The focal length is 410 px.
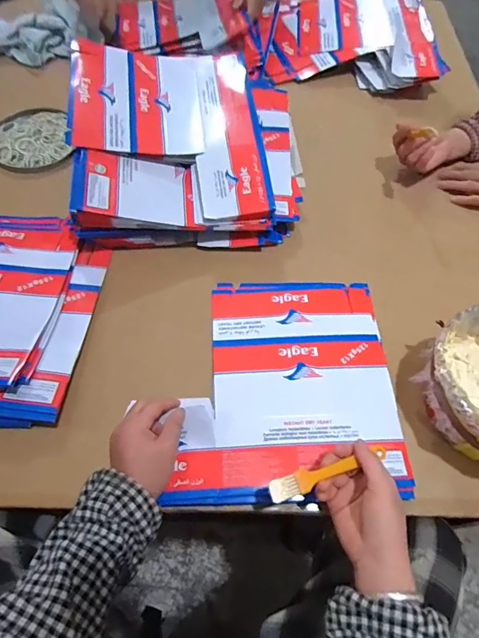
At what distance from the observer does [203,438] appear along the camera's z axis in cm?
49.6

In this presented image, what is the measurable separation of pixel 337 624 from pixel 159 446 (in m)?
0.236

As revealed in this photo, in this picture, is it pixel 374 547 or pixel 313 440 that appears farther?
pixel 313 440

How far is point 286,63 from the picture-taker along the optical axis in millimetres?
909

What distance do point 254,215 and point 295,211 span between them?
87mm

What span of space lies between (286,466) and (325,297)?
0.849 ft

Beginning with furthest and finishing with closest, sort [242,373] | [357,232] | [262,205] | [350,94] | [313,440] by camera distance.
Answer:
[350,94] > [357,232] > [262,205] > [242,373] > [313,440]

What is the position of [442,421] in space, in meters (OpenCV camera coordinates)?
(0.244, 0.123, 0.488)

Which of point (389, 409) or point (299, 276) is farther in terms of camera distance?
point (299, 276)

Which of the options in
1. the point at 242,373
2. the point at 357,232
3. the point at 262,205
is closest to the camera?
the point at 242,373

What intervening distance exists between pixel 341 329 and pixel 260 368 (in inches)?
5.21

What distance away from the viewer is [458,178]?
2.411 feet

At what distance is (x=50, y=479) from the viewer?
1.672 ft

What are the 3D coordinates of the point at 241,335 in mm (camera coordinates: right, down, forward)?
(2, 24, 577)

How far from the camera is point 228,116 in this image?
663mm

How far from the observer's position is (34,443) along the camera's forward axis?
52.4 cm

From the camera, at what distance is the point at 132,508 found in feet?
1.290

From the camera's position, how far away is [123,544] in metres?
0.377

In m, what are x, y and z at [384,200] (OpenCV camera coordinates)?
(0.258, -0.212, 0.725)

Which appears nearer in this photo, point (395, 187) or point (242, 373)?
point (242, 373)

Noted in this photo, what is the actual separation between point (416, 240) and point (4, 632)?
0.727 m

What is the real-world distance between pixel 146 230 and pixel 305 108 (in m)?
0.471

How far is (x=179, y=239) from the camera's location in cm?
66.3
